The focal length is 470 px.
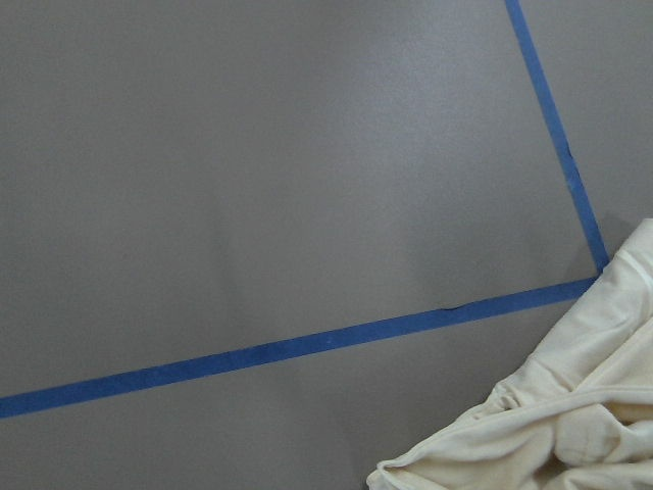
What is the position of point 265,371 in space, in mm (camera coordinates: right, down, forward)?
(-32, 64, 246)

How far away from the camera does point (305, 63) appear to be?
11.39 inches

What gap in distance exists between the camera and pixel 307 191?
0.889ft

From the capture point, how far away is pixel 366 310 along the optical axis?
0.258 meters

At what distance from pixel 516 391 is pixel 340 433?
9.4 cm

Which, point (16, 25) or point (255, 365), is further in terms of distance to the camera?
point (16, 25)

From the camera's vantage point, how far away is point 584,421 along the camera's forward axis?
9.12 inches

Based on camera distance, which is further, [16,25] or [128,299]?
[16,25]

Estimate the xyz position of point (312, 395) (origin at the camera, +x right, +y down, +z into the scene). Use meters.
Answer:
(-0.007, 0.076, 0.246)

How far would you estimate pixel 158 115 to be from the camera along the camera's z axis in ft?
0.897

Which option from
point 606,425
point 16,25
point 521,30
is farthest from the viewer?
point 521,30

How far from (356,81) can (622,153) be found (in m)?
0.172

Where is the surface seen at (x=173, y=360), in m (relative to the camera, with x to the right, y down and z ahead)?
(-0.079, 0.058, 0.244)

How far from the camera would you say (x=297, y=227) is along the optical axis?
0.871ft

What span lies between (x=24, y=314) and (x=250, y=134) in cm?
15.3

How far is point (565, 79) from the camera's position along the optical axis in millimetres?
304

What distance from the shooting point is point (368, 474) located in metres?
0.240

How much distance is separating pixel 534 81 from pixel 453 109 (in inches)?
2.33

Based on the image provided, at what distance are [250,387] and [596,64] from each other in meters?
0.295

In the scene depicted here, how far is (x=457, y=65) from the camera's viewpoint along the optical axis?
0.299 meters

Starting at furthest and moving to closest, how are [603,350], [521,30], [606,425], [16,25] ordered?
[521,30] > [16,25] > [603,350] > [606,425]

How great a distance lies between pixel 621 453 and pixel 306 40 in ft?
0.922

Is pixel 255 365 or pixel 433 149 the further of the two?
pixel 433 149
